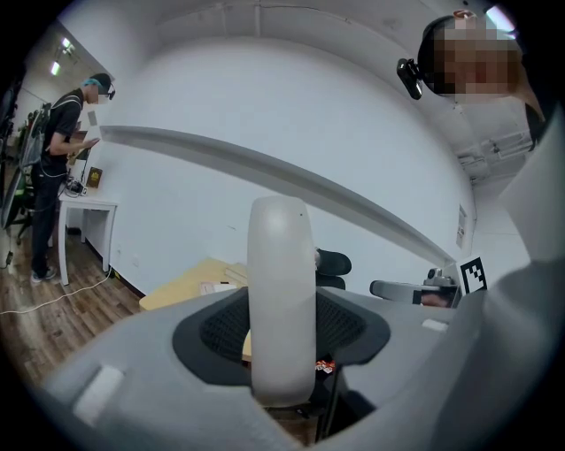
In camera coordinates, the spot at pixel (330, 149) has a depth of 0.793 m.
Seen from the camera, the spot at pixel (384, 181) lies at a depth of 0.830 m.
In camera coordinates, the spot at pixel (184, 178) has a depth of 0.875 m.
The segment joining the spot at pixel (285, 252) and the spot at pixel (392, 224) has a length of 1.357 m.
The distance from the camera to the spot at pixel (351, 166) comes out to 0.804 m.
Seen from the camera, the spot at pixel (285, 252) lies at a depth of 0.091 m.
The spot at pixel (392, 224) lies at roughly 1.013 m from the camera.
